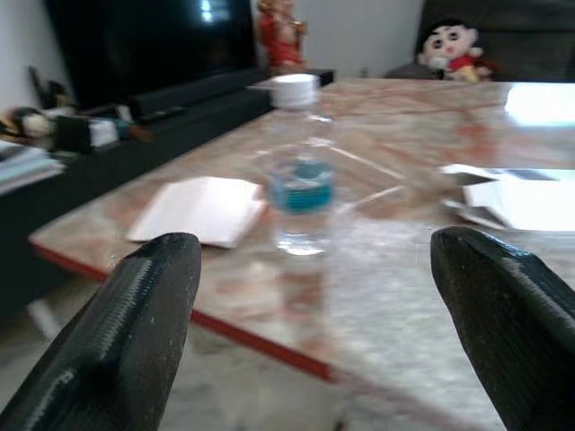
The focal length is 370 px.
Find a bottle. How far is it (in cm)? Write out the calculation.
Position in the image: (300, 171)
Endpoints: (270, 166), (328, 163)
Apparent span = √((328 − 270)² + (166 − 163)²) = 58 px
True span ≈ 4.3 cm
Distance = focal length × true span ÷ apparent span = 370 × 4.3 ÷ 58 = 27.4 cm
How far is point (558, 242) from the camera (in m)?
0.264
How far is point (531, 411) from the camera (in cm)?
6.3
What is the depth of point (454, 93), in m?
0.771
